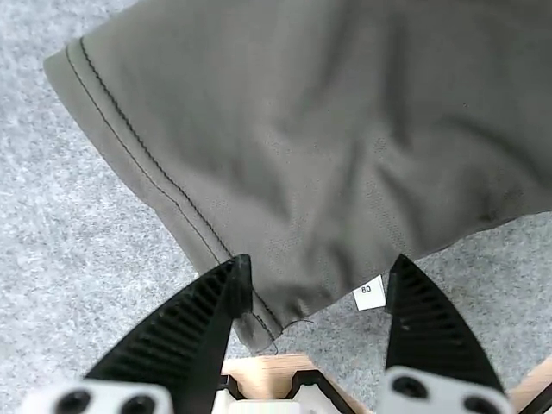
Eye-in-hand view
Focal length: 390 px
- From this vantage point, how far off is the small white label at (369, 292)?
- 0.209 m
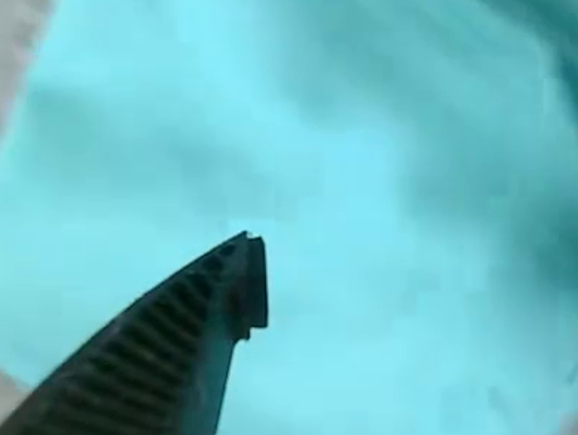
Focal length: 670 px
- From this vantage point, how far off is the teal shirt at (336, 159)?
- 0.170 m
